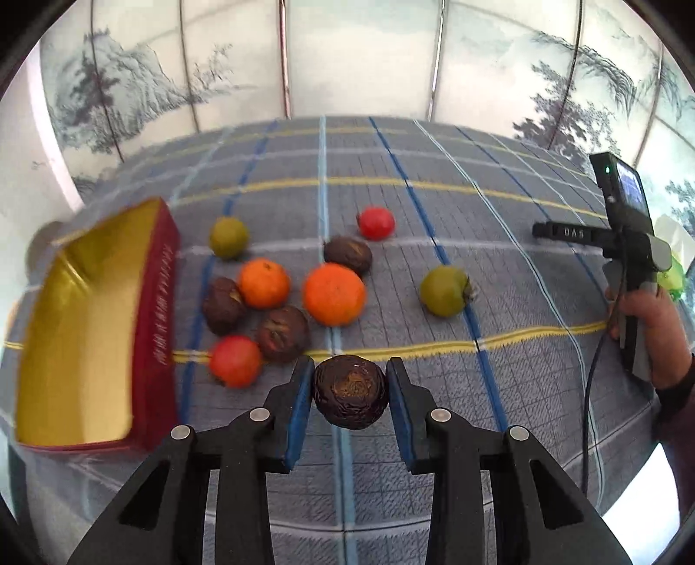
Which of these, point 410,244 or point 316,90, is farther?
point 316,90

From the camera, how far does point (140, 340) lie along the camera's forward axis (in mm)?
123

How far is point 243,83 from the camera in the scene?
2.197ft

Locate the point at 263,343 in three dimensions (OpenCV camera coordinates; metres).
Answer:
(-0.051, 0.029, 0.153)

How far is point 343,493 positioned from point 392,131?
1.761 feet

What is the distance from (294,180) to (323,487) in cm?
31.0

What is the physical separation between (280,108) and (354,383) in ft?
3.120

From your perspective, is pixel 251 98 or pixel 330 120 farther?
pixel 251 98

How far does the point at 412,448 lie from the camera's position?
6.4cm

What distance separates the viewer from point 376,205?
0.882ft

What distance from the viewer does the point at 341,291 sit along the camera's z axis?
0.165 metres

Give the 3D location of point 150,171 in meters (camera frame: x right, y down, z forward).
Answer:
(-0.379, -0.237, 0.367)

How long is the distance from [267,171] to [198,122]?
3.064 ft

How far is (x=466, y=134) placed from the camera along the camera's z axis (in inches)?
18.67

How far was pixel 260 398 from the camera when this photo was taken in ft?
0.485

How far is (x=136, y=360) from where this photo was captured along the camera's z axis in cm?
11.3

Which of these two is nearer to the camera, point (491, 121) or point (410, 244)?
point (410, 244)
